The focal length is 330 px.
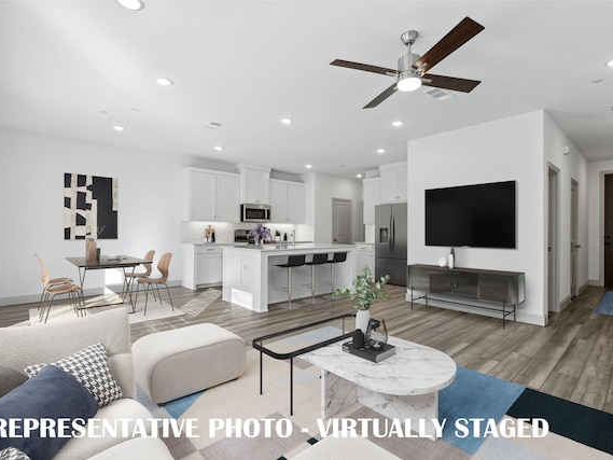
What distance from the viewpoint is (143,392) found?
102 inches

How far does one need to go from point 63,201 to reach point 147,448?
233 inches

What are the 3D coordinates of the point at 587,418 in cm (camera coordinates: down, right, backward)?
(127, 190, -216)

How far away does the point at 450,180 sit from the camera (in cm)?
506

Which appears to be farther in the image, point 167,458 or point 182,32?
point 182,32

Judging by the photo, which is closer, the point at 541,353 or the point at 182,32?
the point at 182,32

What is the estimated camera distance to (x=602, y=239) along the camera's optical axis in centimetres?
714

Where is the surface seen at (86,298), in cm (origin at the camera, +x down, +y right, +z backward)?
(121, -386, -580)

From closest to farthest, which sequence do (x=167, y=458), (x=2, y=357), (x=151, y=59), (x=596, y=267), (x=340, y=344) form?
1. (x=167, y=458)
2. (x=2, y=357)
3. (x=340, y=344)
4. (x=151, y=59)
5. (x=596, y=267)

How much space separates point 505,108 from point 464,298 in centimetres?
278

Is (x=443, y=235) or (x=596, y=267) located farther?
(x=596, y=267)

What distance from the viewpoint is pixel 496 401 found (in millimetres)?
2374

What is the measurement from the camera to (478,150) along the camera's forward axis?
475cm

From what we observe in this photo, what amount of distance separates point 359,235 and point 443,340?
21.7 feet

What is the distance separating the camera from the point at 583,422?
2.12 meters

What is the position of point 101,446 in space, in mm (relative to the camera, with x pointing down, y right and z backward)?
(883, -833, -1341)

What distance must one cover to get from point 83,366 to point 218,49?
2.60 meters

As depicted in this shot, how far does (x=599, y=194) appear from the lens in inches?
280

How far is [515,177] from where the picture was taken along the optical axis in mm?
4396

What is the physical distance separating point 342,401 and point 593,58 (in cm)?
371

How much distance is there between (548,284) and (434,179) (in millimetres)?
2320

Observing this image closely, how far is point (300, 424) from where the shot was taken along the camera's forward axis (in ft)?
6.96

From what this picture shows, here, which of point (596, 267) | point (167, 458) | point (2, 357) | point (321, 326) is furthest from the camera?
point (596, 267)
